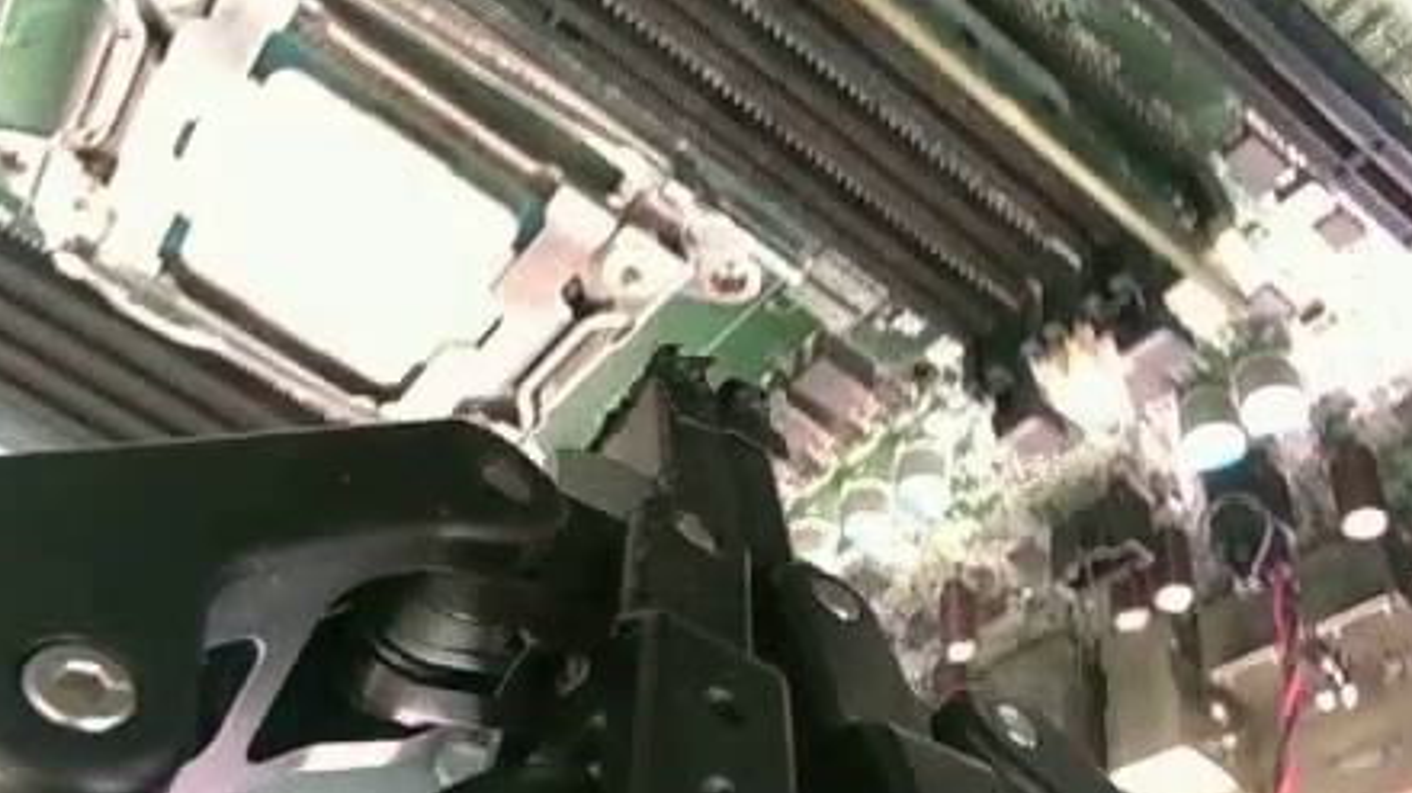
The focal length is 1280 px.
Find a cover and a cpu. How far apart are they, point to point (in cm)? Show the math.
Cover: pixel (152, 20), depth: about 16.3 cm
Cpu: pixel (328, 229), depth: about 17.9 cm
Offset in the image plane: about 3.1 cm
Depth offset = 17.9 - 16.3 = 1.6 cm
Distance = sqrt(offset in the image plane^2 + depth offset^2) = sqrt(3.1^2 + 1.6^2) = 3.5 cm
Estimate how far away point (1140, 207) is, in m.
0.15
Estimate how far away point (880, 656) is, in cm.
11.7
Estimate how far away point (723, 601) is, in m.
0.11
